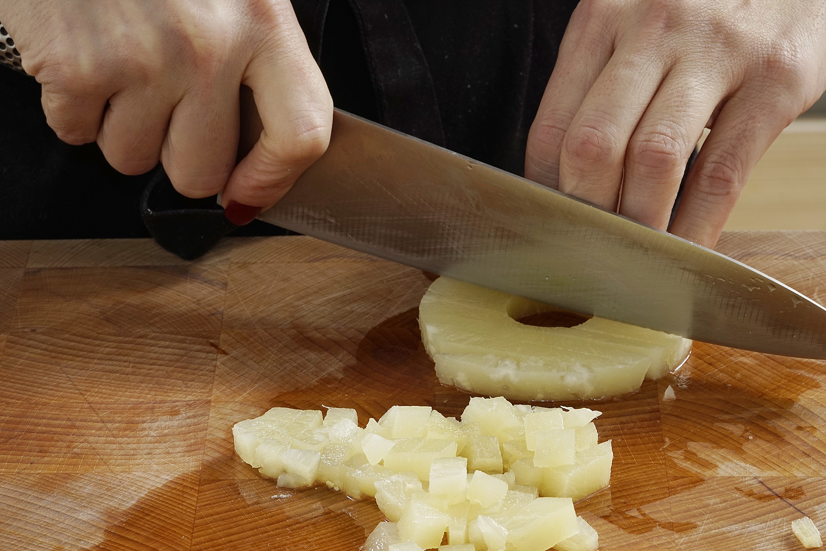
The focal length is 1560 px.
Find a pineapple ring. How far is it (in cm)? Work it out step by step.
Pixel: (536, 351)
Edges: (422, 328), (676, 366)
Apparent span = √((676 - 422)² + (366 - 328)²) = 257 px
True span ≈ 8.3 cm
Depth = focal length × true span / apparent span = 1560 × 8.3 / 257 = 50.4 cm
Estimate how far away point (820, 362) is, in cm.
50.9
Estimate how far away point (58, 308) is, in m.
0.534
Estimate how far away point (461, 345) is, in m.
0.499
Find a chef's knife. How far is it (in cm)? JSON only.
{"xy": [545, 245], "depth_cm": 49.9}
